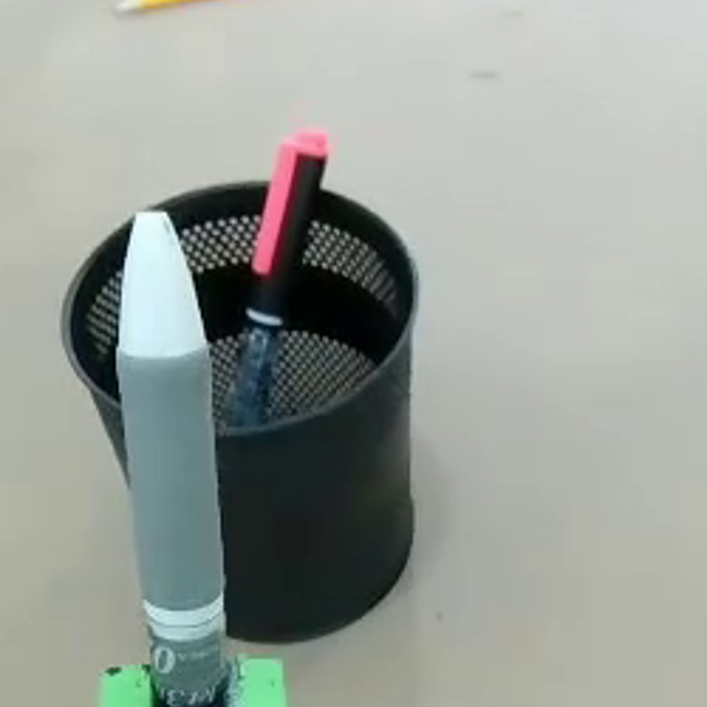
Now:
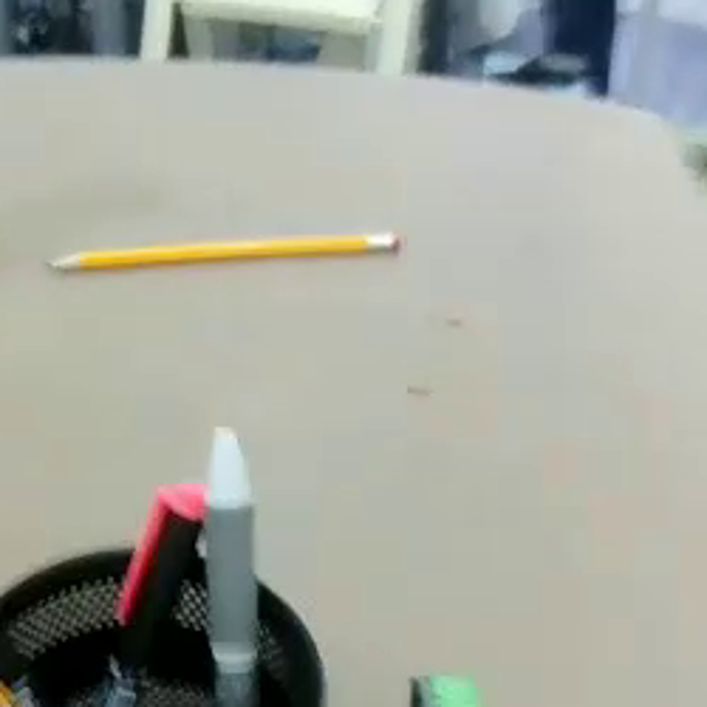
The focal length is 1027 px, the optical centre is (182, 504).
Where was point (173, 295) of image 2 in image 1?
[238, 21]
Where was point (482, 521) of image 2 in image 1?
[561, 184]
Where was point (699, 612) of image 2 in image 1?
out of view
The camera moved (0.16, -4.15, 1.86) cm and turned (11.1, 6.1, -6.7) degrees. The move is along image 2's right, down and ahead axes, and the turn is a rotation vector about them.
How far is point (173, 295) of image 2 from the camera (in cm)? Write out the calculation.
Same point in image 1: (238, 21)
Lens distortion: too large to triangulate
Estimated depth ≈ 49.4 cm
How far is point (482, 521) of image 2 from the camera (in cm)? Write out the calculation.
Same point in image 1: (561, 184)
Lens distortion: too large to triangulate
Estimated depth ≈ 38.3 cm
